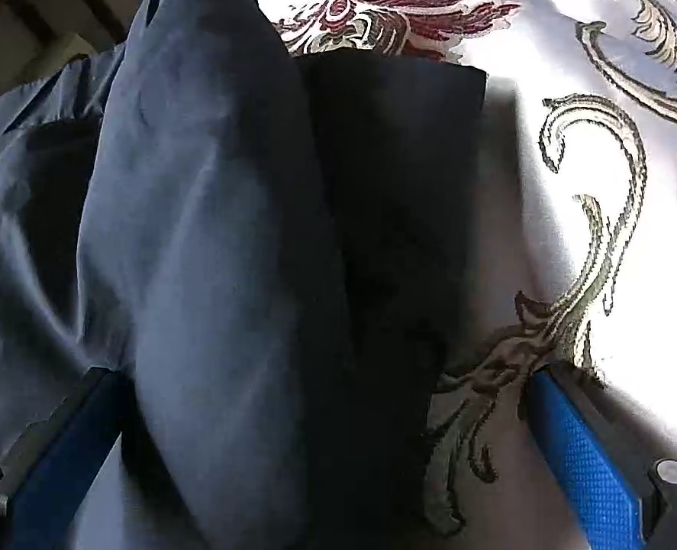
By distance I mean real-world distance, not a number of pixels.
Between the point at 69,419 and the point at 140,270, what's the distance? about 0.038 m
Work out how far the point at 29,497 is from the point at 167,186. about 0.071 m
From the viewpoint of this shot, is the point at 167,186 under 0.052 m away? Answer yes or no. no
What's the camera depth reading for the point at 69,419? about 0.080 m
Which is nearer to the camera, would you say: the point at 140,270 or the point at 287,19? the point at 140,270
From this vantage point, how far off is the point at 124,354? about 0.103 m
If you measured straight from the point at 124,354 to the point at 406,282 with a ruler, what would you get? about 0.069 m
